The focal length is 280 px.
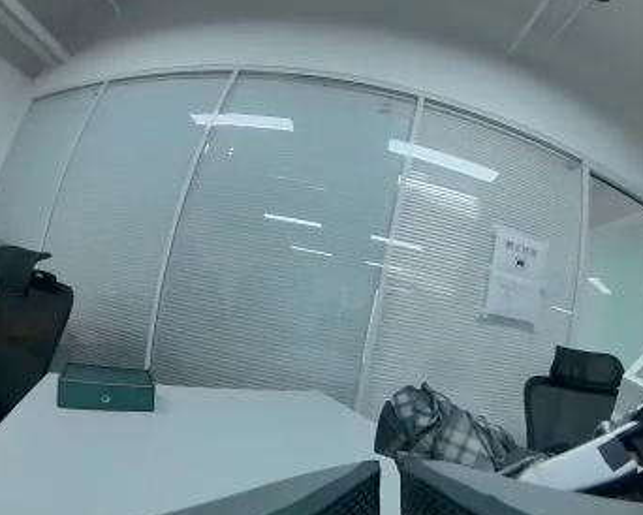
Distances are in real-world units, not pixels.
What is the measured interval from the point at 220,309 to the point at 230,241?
0.320m

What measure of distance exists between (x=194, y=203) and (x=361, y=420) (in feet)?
4.183

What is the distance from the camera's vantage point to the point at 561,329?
1.121 metres

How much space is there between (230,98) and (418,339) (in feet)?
5.343

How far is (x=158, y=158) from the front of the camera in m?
1.537

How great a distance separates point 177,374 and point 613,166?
287.0cm

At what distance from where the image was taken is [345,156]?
4.691 feet

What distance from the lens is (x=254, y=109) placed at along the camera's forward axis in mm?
1544

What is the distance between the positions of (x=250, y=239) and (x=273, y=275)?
0.205 metres

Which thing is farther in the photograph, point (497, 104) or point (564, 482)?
point (497, 104)

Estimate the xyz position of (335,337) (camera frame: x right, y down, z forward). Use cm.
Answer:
(5.7, 35.6, 124.5)

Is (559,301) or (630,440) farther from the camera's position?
(559,301)

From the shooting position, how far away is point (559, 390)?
0.779m

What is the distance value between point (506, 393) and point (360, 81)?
1.823 metres

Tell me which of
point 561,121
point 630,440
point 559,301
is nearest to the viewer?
point 630,440

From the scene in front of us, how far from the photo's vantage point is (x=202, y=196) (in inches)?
57.46

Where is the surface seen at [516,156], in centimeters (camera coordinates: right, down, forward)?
(103.2, -61.5, 135.5)

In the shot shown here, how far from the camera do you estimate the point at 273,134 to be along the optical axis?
1.496 meters

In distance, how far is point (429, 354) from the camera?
3.865ft

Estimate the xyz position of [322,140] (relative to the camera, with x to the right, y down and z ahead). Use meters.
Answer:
(-0.008, -0.596, 1.463)

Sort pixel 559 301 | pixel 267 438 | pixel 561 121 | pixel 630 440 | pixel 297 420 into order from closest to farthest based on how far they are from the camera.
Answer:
pixel 630 440
pixel 267 438
pixel 297 420
pixel 559 301
pixel 561 121

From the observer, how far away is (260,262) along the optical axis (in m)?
1.355
